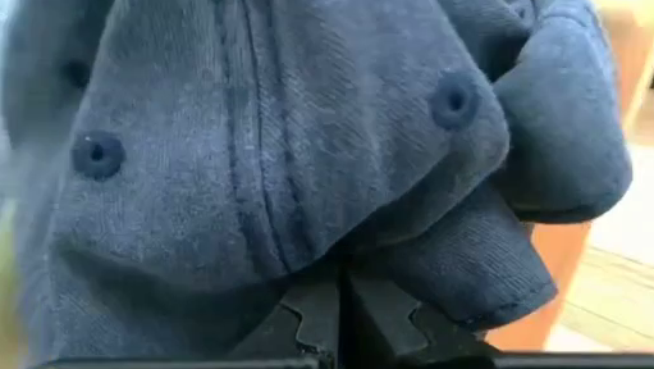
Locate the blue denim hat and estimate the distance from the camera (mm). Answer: x=270, y=133, 89 mm
